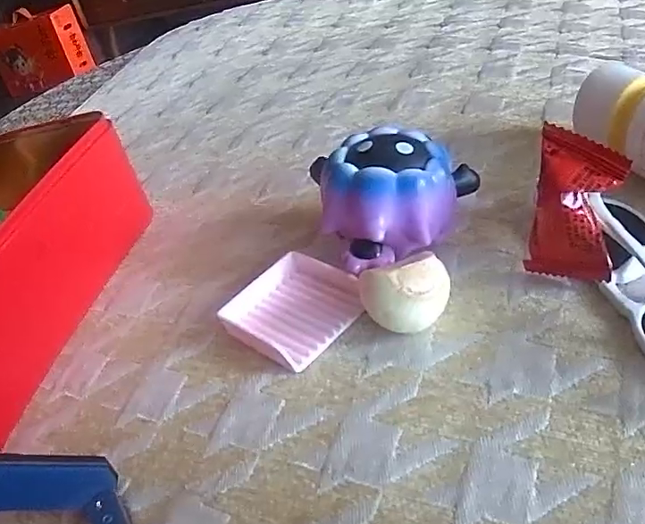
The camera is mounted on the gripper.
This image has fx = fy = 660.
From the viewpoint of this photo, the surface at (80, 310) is 288mm away.
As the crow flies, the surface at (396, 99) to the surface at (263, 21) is 209mm.
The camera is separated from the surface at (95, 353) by 267mm.
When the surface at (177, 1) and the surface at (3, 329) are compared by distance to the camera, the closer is the surface at (3, 329).
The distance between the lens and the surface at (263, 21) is 533mm.
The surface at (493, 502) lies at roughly 171mm from the camera.
